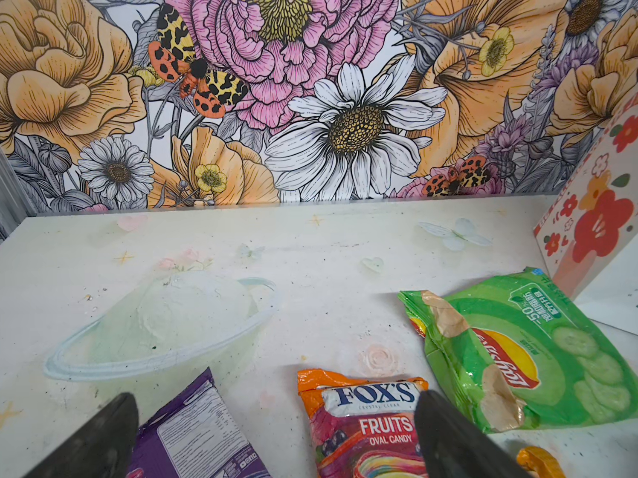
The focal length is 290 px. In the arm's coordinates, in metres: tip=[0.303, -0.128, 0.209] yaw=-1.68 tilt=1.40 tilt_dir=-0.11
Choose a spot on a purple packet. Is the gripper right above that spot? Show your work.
Purple packet: at (190, 452)
Going straight down, the gripper lands: below the picture
Error right in the picture ≈ -0.065 m
Error up in the picture ≈ 0.048 m
Picture right, in the arm's axes = (cos(yaw), sin(yaw)) = (cos(-1.68), sin(-1.68)) = (-0.109, -0.994)
Picture up, in the arm's axes = (-sin(yaw), cos(yaw)) = (0.994, -0.109)
Move = error right × picture right + error up × picture up = -0.065 × (-0.109, -0.994) + 0.048 × (0.994, -0.109) = (0.055, 0.059) m
Target = tip + move = (0.303, -0.128) + (0.055, 0.059) = (0.358, -0.069) m
Length of the move = √(0.055² + 0.059²) = 0.081 m
Lined up (within 0.02 m)? 0.081 ≥ 0.02, so no
